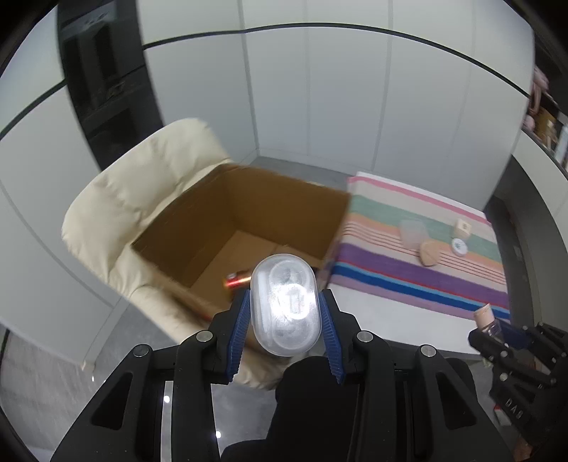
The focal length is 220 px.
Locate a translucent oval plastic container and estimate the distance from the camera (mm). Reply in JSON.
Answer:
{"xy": [283, 304], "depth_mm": 121}

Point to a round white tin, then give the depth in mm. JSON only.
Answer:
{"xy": [460, 245], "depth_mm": 472}

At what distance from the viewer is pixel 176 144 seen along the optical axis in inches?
20.21

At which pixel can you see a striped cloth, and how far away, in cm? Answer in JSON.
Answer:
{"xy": [390, 263], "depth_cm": 47.6}

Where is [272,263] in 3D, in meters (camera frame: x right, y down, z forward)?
(-0.006, 0.014, 0.133)

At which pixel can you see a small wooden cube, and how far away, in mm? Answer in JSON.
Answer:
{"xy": [463, 227], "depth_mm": 474}

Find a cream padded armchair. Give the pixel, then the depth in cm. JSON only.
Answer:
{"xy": [142, 188], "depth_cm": 45.8}

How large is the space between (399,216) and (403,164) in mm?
892

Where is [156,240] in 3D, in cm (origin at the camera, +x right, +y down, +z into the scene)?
(-24.2, -0.1, 36.9)

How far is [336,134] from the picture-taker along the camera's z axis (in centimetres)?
128.9

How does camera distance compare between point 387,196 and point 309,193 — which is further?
point 387,196

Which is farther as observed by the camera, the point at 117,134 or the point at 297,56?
the point at 297,56

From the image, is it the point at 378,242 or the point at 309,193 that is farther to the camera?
the point at 378,242

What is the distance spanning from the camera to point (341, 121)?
47.18 inches

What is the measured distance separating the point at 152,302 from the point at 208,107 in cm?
111.3

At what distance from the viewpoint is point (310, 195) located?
0.416 metres

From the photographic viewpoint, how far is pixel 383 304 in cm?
41.6

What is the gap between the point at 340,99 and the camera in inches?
42.85

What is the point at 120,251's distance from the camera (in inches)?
15.56

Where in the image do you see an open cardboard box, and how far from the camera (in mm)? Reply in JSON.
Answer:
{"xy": [249, 217], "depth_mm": 558}

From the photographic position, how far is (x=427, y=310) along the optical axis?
15.44 inches

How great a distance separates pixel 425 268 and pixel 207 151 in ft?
2.193

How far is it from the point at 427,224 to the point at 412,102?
0.863 m
